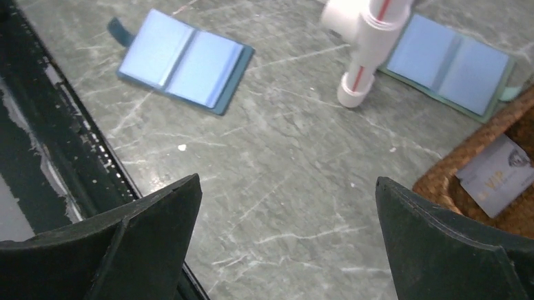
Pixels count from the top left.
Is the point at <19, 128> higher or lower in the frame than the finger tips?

Higher

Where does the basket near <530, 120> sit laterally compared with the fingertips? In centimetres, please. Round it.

27 centimetres to the right

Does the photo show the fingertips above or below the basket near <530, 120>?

Below

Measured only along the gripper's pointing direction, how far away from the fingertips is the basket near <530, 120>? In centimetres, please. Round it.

Roughly 16 centimetres

